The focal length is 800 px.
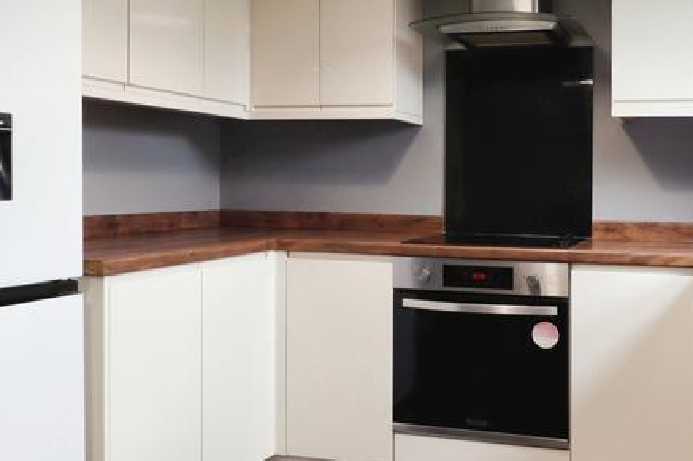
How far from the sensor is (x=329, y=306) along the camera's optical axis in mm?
2809

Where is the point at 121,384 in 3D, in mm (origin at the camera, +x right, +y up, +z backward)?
(-559, -388, -2196)

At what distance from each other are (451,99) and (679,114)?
97 centimetres

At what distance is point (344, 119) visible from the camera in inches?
127

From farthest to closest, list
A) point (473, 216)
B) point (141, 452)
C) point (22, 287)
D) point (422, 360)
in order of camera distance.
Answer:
1. point (473, 216)
2. point (422, 360)
3. point (141, 452)
4. point (22, 287)

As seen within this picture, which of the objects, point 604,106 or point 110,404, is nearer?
point 110,404

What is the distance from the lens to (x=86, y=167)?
115 inches

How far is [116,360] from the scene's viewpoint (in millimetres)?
2176

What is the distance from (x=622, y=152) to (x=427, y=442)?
1306mm

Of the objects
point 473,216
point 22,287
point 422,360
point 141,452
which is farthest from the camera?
point 473,216

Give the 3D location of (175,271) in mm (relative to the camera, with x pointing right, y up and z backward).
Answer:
(-467, -111, -2380)

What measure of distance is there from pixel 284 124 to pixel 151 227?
2.37 ft

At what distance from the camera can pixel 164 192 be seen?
3335mm

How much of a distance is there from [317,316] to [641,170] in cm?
133

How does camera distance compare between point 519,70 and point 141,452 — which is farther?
point 519,70

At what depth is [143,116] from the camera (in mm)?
3203

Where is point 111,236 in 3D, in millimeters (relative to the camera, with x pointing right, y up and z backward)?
(-814, -14, -3031)

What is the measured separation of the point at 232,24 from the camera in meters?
3.08

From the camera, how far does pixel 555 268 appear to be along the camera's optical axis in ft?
8.13

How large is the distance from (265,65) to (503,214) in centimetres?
111

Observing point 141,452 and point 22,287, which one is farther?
point 141,452

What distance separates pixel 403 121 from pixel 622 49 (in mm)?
936

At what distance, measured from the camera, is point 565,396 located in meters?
2.51
